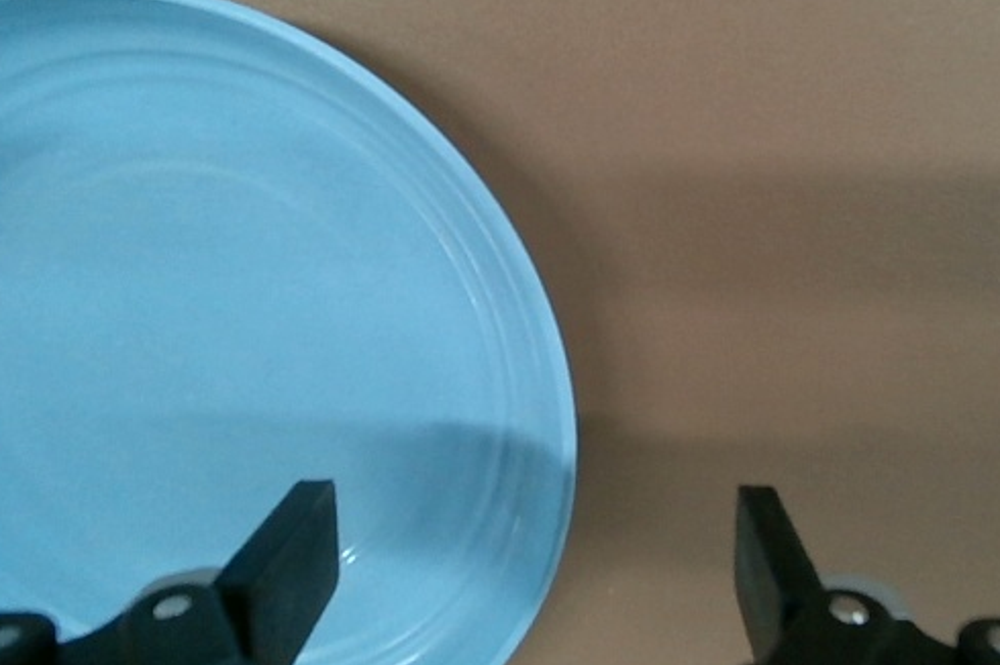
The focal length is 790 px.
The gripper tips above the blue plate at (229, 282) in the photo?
No
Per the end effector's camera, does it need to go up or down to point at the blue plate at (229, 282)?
Up
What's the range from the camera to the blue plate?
About 0.191 m
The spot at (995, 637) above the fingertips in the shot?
No
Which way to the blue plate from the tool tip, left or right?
Left
